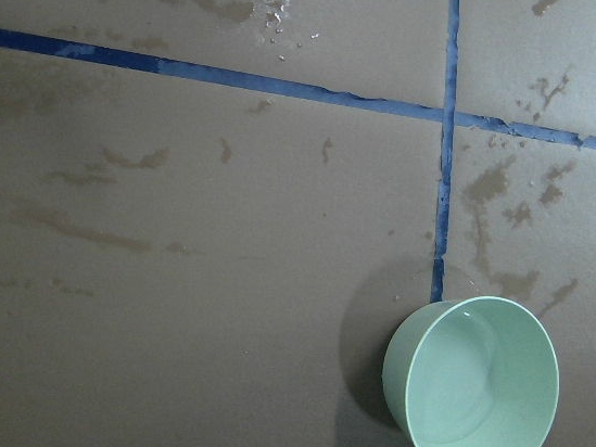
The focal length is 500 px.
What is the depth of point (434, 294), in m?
0.362
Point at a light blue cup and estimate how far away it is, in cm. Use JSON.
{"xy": [471, 385], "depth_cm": 36.1}
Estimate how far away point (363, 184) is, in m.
0.347
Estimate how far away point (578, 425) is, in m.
0.399
